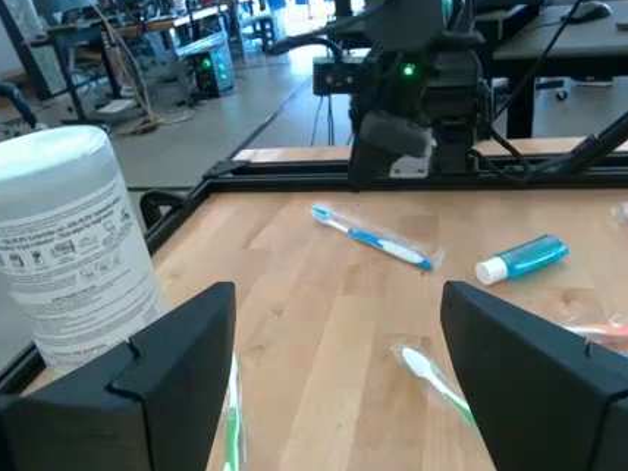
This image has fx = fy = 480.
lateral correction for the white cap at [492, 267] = right
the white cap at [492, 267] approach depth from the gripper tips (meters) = 0.309
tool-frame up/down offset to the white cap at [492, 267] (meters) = down by 0.145
